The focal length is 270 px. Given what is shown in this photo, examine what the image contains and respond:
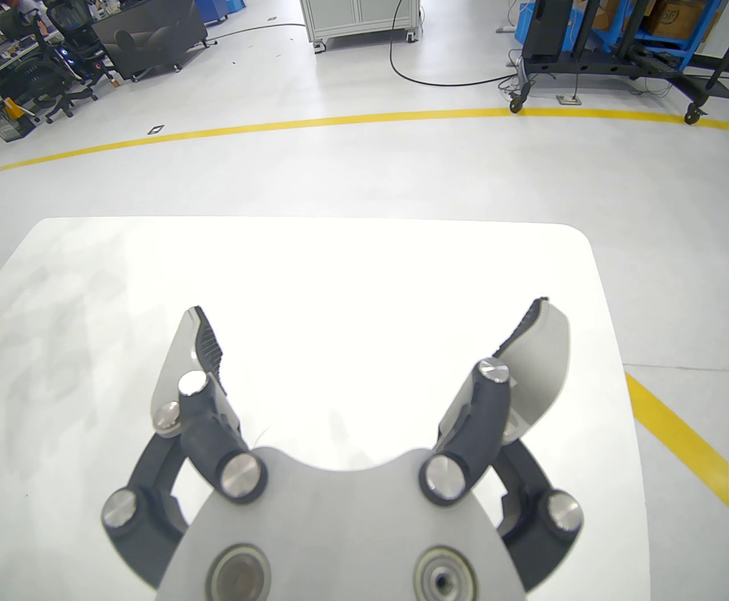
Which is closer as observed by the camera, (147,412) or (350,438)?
(350,438)

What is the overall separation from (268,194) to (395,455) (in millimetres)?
1401

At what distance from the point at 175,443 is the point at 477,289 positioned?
0.306 m

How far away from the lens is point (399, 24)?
2.135 m

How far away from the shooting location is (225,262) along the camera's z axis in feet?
1.273

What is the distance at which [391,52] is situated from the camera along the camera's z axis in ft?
6.974

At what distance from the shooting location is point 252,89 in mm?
2073

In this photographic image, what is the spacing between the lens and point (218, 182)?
1.493 metres

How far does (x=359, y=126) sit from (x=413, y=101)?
1.365 ft

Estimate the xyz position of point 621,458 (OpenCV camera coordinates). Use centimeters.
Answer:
(23.3, 14.7, 21.3)

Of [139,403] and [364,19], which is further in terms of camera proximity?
[364,19]

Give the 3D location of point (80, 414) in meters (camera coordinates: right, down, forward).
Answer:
(-0.343, 0.153, 0.311)

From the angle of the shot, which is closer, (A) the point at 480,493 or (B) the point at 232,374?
(A) the point at 480,493

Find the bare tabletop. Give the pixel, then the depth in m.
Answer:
(343, 256), 0.361 m

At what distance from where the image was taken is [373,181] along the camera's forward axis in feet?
4.377

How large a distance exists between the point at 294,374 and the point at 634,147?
1905mm

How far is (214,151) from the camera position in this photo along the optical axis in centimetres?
166.8

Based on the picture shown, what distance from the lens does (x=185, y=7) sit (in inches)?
89.56
